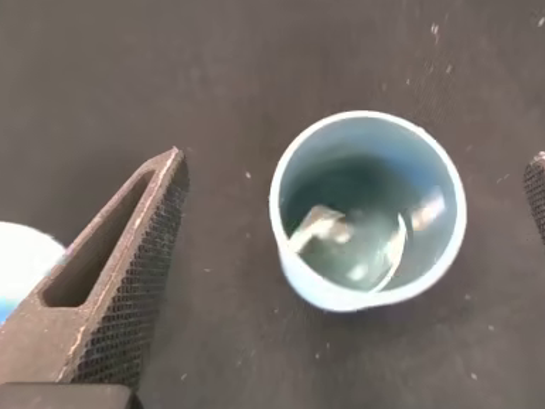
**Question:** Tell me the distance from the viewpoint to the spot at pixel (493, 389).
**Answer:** Looks like 24 centimetres.

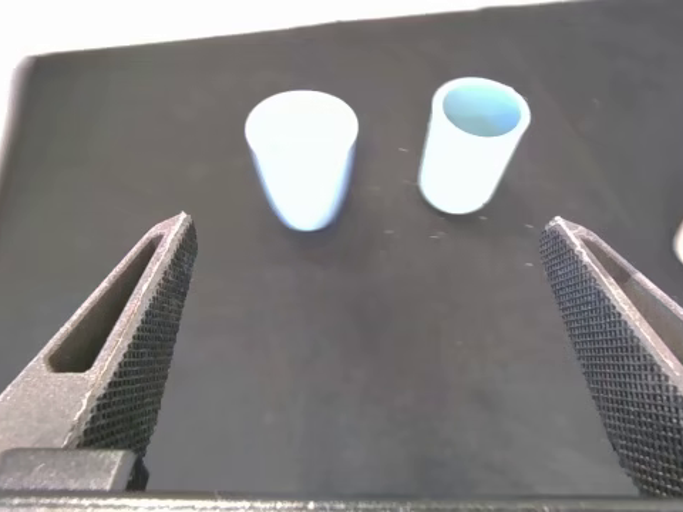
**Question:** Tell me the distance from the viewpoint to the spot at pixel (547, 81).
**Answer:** Looks like 52 centimetres.

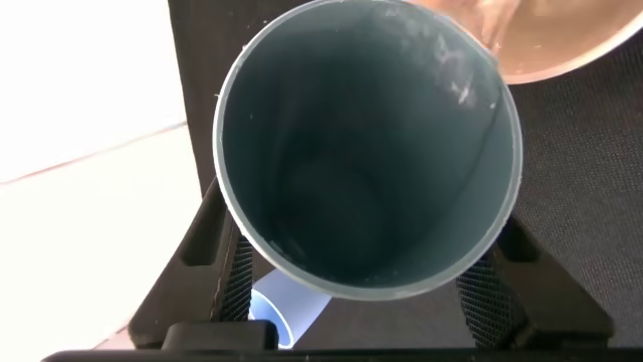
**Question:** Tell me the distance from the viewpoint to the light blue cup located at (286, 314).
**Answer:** Looks like 33 centimetres.

